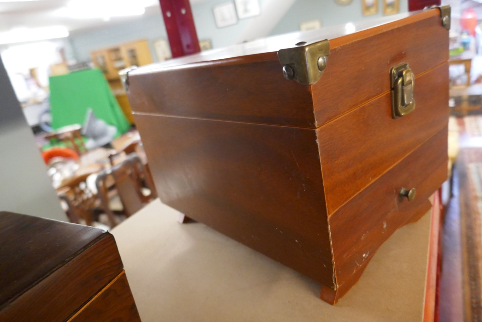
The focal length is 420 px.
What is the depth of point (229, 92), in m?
0.397
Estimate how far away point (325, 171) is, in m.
0.357
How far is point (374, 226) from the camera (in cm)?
42.5
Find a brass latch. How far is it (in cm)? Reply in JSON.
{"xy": [402, 90], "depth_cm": 41.5}
